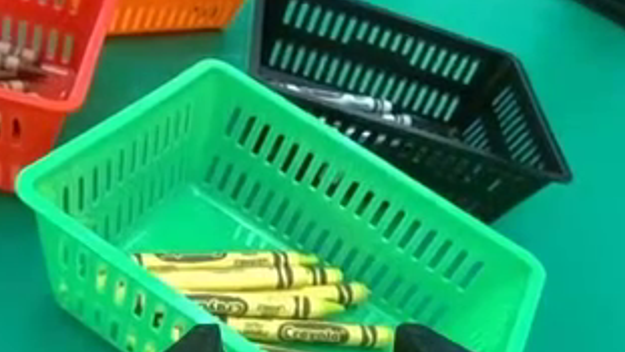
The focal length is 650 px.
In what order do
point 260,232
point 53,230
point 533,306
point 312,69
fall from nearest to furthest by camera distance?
point 53,230
point 533,306
point 260,232
point 312,69

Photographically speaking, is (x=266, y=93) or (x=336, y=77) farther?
(x=336, y=77)

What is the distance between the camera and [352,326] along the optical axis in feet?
0.81

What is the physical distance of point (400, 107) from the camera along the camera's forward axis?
0.39 metres

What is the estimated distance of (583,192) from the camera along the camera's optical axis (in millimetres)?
418

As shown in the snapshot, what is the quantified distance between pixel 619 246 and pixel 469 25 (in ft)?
0.73

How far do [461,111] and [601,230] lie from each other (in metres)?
0.11

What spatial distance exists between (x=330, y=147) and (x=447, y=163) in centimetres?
7.2

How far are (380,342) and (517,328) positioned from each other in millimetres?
58

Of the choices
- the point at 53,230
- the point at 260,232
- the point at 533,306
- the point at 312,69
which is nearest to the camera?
the point at 53,230

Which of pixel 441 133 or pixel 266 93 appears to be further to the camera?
pixel 441 133

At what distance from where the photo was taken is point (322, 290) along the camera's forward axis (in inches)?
9.92

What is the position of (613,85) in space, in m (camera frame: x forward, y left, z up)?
(0.571, -0.247, 0.073)

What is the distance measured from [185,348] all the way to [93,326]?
132 millimetres

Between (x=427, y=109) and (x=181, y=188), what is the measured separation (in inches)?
6.98

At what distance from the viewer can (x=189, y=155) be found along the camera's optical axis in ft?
0.88

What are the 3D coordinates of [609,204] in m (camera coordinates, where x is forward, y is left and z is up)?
(0.420, -0.182, -0.018)

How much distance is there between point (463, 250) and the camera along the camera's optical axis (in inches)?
9.84

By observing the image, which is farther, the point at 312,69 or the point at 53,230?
the point at 312,69

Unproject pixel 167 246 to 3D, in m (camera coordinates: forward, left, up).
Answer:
(0.254, 0.058, -0.028)

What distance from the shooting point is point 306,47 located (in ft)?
1.20

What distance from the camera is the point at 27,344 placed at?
201 millimetres

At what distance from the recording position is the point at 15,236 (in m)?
0.23
